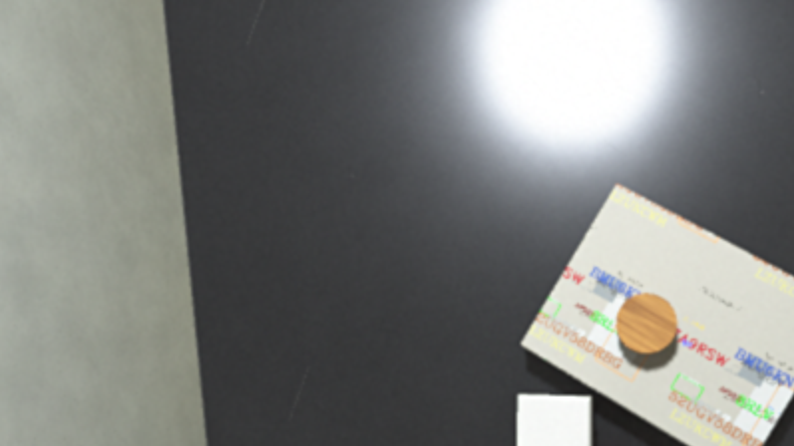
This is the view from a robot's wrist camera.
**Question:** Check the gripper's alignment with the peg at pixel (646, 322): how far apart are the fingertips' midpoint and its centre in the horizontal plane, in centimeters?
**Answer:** 8.2 centimetres.

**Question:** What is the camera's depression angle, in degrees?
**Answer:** 71 deg.

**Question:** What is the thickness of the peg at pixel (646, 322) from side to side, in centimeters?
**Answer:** 2.9 centimetres.

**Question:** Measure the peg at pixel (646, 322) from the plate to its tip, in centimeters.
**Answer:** 1.3 centimetres.

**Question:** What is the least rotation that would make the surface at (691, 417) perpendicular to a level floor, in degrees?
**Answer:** 90 deg.

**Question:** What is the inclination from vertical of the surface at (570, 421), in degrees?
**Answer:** 90 deg.

